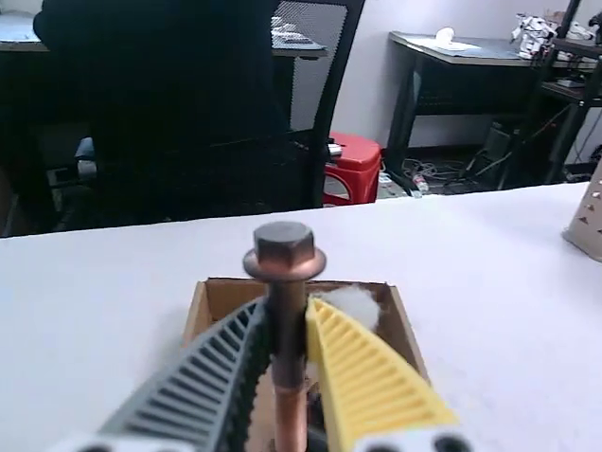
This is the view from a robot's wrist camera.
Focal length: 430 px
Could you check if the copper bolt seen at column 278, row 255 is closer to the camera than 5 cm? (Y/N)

N

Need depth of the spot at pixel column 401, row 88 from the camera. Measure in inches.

Estimated at 88.6 in.

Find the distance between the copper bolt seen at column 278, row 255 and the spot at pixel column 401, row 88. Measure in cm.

roughly 232.2 cm

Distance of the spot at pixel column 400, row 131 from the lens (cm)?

Its depth is about 227.9 cm.

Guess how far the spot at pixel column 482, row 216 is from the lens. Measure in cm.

Its depth is about 58.4 cm.

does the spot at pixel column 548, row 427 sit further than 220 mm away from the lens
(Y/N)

Y

